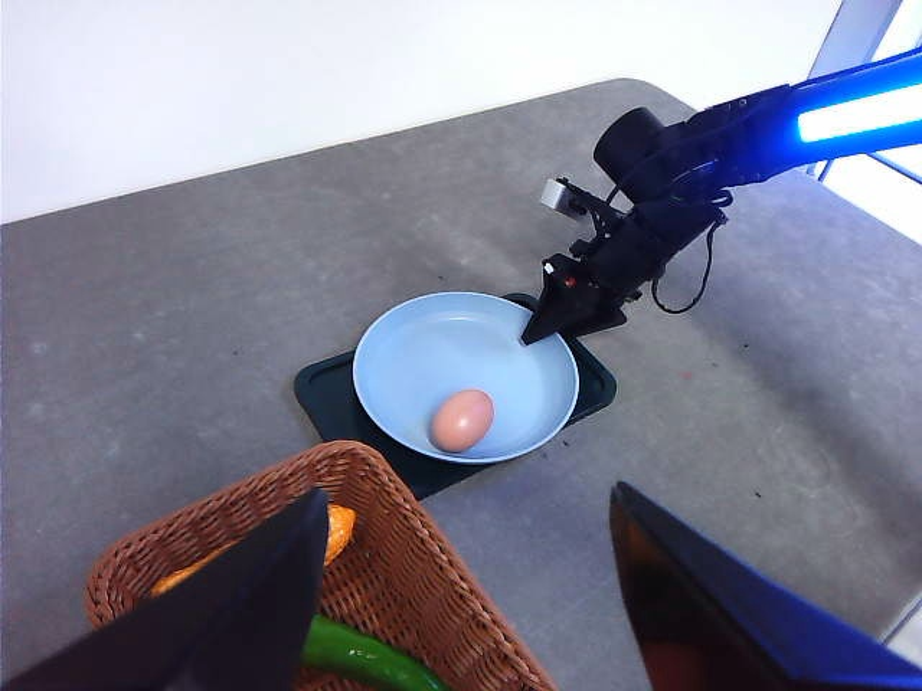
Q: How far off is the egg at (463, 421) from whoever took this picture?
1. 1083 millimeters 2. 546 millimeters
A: 2
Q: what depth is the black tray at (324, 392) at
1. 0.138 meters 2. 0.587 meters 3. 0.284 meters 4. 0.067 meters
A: 2
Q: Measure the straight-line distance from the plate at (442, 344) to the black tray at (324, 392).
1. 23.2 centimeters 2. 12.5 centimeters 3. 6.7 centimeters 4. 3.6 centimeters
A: 2
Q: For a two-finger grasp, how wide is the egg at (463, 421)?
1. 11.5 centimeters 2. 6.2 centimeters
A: 2
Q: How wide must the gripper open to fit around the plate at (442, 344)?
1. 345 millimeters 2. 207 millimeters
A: 2
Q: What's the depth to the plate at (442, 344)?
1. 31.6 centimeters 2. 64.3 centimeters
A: 2
